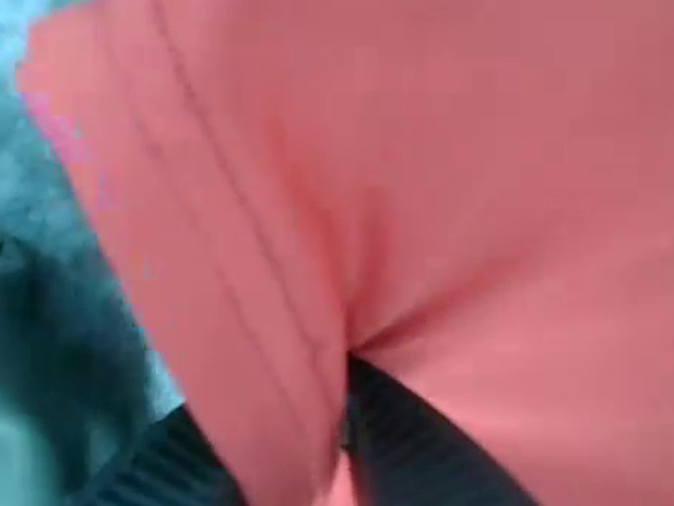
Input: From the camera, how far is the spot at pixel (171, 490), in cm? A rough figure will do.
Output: 9 cm
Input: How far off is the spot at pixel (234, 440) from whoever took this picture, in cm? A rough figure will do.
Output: 11 cm
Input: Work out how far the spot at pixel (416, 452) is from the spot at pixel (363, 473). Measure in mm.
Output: 9 mm
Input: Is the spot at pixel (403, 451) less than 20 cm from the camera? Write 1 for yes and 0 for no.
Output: 1
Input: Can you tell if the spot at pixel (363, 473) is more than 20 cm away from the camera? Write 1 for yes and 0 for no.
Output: 0
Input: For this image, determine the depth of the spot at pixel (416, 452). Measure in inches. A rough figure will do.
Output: 4 in
